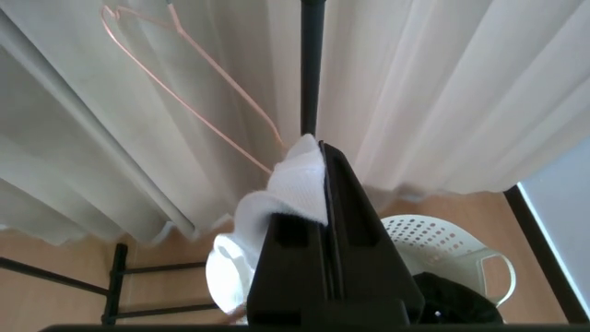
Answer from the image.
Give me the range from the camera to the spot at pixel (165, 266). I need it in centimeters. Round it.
about 122 cm
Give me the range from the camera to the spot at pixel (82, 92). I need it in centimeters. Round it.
about 60 cm
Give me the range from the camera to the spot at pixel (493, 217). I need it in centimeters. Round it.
about 137 cm
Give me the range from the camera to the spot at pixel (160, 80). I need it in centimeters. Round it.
about 64 cm
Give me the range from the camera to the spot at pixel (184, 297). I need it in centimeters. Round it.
about 117 cm
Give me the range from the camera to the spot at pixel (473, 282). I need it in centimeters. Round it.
about 91 cm
